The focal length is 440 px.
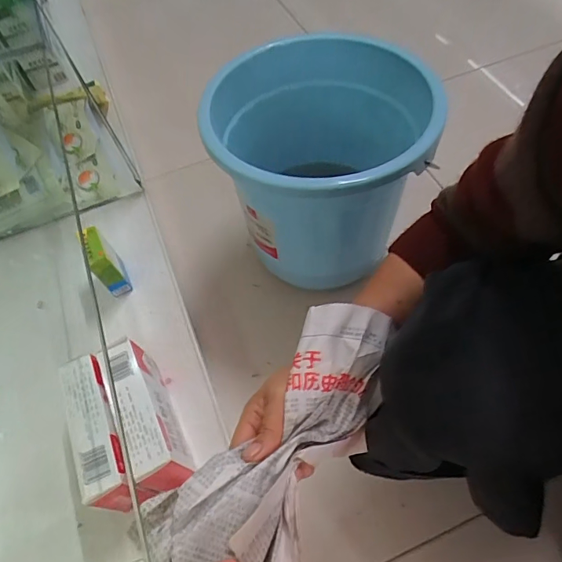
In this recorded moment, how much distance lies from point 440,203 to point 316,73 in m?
0.406

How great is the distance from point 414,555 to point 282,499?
1.054 feet

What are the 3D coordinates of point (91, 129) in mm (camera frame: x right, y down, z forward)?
(-355, -283, 826)

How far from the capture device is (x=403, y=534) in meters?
0.564

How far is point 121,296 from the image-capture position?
0.680 m

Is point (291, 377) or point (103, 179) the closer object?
point (291, 377)

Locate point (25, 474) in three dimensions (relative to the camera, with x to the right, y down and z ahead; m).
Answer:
(-0.332, 0.251, 0.574)

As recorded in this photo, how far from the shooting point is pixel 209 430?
0.578 m

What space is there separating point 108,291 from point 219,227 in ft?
1.081

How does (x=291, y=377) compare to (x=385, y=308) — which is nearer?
(x=291, y=377)

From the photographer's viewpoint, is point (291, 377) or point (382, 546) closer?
point (291, 377)

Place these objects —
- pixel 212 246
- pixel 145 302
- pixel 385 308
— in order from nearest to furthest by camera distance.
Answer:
pixel 385 308, pixel 145 302, pixel 212 246

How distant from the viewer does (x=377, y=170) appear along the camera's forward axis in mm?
517

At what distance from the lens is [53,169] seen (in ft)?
2.459

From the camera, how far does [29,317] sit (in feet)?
2.231

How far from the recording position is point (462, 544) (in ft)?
1.787

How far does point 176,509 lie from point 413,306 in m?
0.260

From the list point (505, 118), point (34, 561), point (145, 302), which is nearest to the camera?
point (34, 561)

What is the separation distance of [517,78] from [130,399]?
43.10 inches

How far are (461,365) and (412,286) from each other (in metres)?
0.130

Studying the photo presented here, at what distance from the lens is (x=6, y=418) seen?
605 millimetres

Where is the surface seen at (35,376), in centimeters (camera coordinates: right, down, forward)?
(-35.4, 13.7, 63.7)

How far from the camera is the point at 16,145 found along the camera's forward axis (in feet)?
2.436
